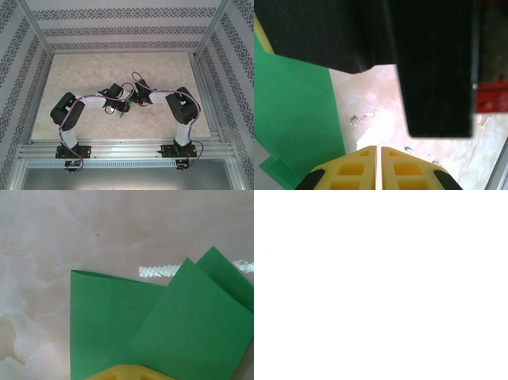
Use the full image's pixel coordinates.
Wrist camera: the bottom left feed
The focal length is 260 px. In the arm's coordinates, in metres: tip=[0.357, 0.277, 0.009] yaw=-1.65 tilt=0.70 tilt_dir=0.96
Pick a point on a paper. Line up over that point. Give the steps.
Paper: at (182, 324)
Going straight down, the gripper lands at: (133, 376)
Offset right in the picture ≈ 0.020 m
Offset up in the picture ≈ 0.024 m
Picture right, in the arm's axes = (cos(yaw), sin(yaw)) = (cos(-1.65), sin(-1.65)) = (-0.079, -0.997)
Picture up, in the arm's axes = (-sin(yaw), cos(yaw)) = (0.997, -0.079)
Move = offset right × picture right + offset up × picture up = 0.020 × (-0.079, -0.997) + 0.024 × (0.997, -0.079) = (0.022, -0.022) m
Goal = tip + move = (0.357, 0.277) + (0.022, -0.022) = (0.379, 0.255) m
Distance to move = √(0.022² + (-0.022)²) = 0.031 m
Lined up before moving (within 0.02 m)? 0.031 ≥ 0.02, so no
